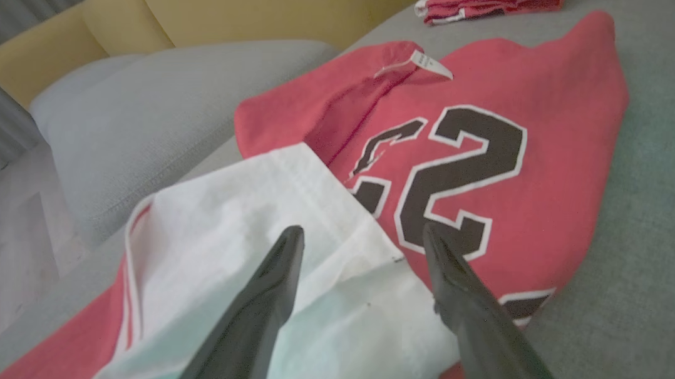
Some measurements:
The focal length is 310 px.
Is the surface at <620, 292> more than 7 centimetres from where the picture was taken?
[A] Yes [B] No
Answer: A
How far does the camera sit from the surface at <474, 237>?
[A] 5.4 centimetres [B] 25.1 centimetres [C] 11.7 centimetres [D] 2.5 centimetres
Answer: C
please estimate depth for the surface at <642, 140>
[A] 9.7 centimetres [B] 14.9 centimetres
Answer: B
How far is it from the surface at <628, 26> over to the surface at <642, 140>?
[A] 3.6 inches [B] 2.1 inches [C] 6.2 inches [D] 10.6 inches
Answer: C
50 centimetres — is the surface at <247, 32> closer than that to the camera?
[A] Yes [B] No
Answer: B
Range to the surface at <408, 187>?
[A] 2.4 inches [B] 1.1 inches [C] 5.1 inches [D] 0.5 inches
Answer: C
